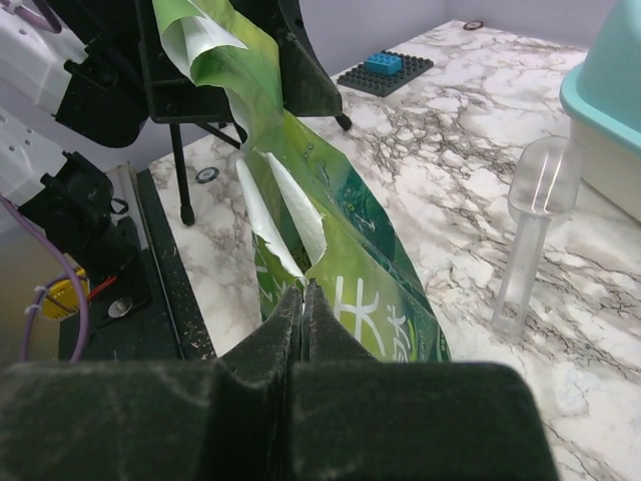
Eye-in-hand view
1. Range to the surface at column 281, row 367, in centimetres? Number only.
7.7
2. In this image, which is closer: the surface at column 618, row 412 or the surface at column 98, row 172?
surface at column 618, row 412
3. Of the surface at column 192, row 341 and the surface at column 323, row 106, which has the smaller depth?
surface at column 323, row 106
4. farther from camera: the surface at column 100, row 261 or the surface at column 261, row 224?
surface at column 100, row 261
